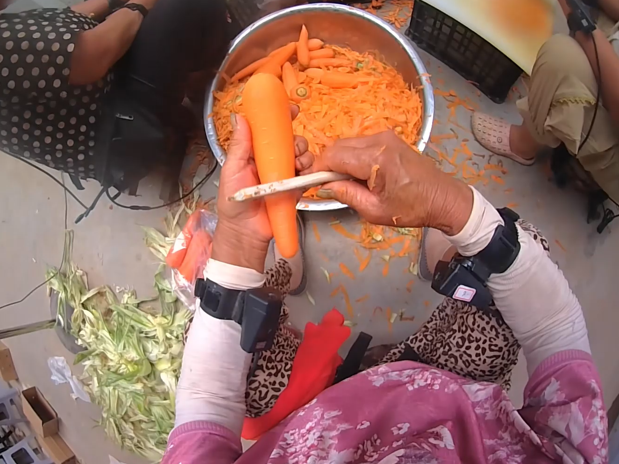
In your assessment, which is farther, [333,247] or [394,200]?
[333,247]

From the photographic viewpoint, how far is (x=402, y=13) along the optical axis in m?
0.690

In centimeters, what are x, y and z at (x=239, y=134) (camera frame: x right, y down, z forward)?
(-6.3, -9.0, 24.9)

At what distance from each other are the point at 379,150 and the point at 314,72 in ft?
2.015

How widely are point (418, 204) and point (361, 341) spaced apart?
470 mm

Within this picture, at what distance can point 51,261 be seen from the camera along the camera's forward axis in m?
0.913

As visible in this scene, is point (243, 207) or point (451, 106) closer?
point (243, 207)

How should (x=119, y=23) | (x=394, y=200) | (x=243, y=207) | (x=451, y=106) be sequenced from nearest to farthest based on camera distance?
(x=394, y=200) → (x=243, y=207) → (x=119, y=23) → (x=451, y=106)

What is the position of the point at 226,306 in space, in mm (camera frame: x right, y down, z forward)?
(-82, 76, 274)

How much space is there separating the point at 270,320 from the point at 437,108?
0.743m

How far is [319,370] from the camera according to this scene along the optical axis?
412mm

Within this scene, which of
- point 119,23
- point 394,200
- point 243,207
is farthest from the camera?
point 119,23

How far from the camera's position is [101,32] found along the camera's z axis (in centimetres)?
31.4

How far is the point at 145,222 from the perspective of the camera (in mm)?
809

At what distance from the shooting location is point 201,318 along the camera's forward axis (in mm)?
279

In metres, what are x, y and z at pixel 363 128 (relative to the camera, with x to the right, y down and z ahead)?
(0.114, -0.204, 0.546)

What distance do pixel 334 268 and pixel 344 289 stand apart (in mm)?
64

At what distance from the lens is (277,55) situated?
667 mm

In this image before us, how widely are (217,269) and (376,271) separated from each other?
52.8 centimetres

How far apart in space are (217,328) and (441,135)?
0.712 meters

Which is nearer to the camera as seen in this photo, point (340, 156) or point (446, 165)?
point (340, 156)

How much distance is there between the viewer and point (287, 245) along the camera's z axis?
0.277 m

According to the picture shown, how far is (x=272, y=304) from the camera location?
9.94 inches
